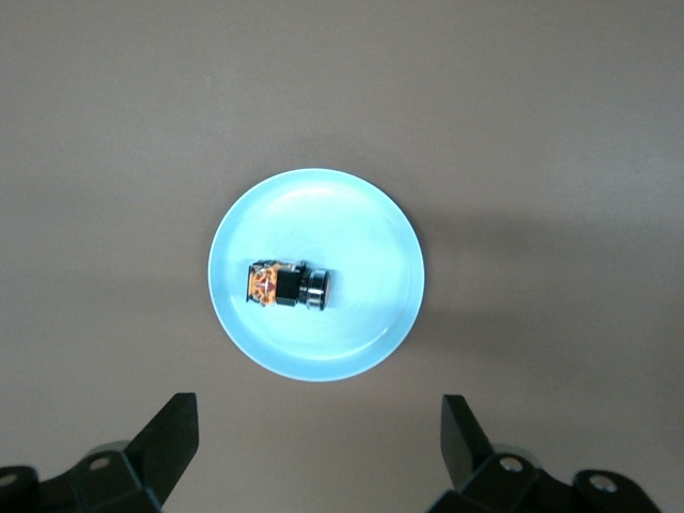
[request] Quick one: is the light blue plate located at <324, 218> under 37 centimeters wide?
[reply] Yes
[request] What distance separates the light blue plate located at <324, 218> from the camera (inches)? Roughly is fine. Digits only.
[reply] 14
